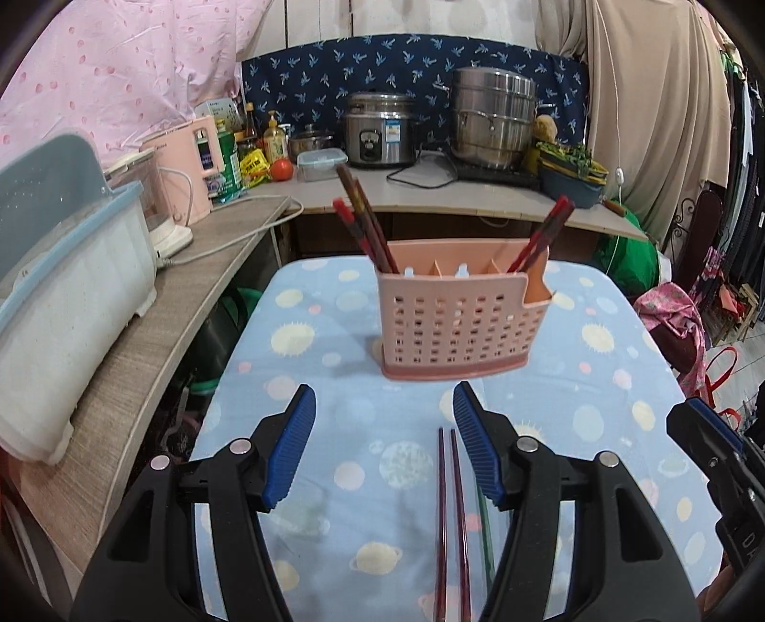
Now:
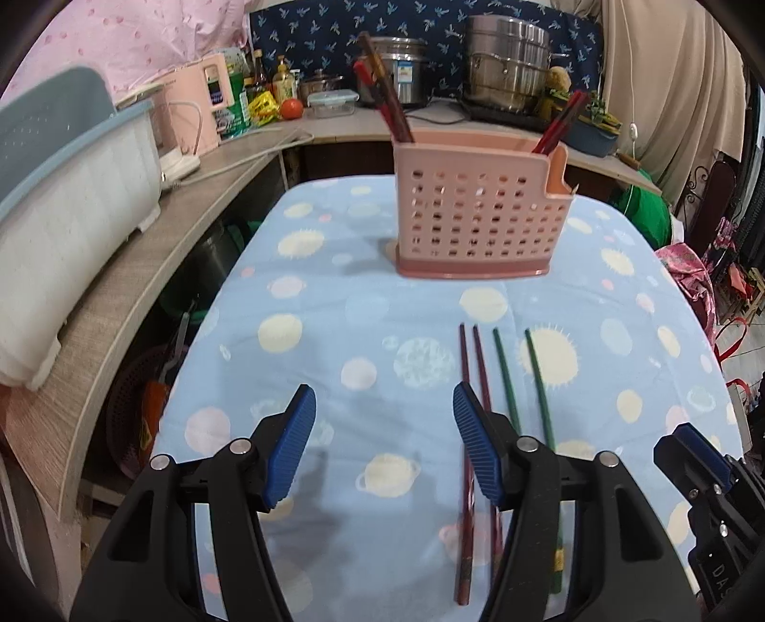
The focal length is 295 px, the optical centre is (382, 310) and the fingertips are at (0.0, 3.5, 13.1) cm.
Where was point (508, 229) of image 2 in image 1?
[486, 338]
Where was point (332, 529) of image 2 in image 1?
[329, 599]
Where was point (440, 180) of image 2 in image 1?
[420, 304]
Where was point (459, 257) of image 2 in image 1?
[439, 363]
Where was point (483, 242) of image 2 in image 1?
[462, 350]
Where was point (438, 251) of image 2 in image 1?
[420, 359]
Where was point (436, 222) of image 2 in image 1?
[418, 337]
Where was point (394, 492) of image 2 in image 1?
[381, 570]
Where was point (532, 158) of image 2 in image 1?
[511, 277]
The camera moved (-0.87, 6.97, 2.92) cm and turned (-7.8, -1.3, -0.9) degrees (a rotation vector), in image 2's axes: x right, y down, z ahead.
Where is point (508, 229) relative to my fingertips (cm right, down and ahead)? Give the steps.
In image 1: (486, 338)
Lens distortion: too large to triangulate
Depth ≈ 26.6 cm
Right of the camera ≈ 12.5 cm
Down from the camera ≈ -8.0 cm
Offset = (right, down, depth) - fingertips = (12.5, -8.0, 26.6) - (0.0, 3.5, 13.1) = (12.5, -11.5, 13.5) cm
Between the fingers? no
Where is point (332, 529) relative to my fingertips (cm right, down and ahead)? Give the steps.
In image 1: (329, 599)
Lens distortion: too large to triangulate
Depth ≈ 15.7 cm
Right of the camera ≈ -3.4 cm
Down from the camera ≈ 14.9 cm
Offset = (right, down, depth) - fingertips = (-3.4, 14.9, 15.7) - (0.0, 3.5, 13.1) = (-3.4, 11.4, 2.6) cm
Between the fingers? no
